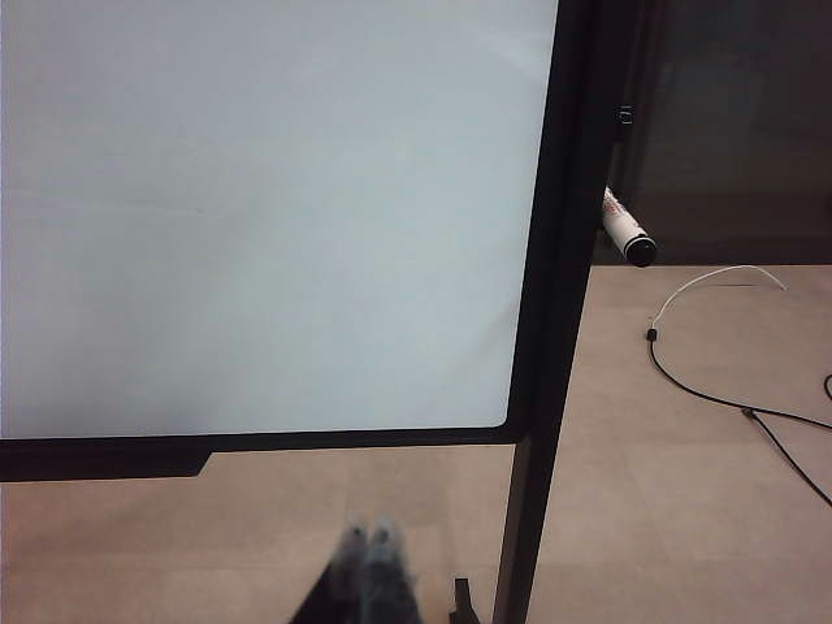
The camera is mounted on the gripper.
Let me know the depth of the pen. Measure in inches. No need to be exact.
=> About 12 in from the camera.
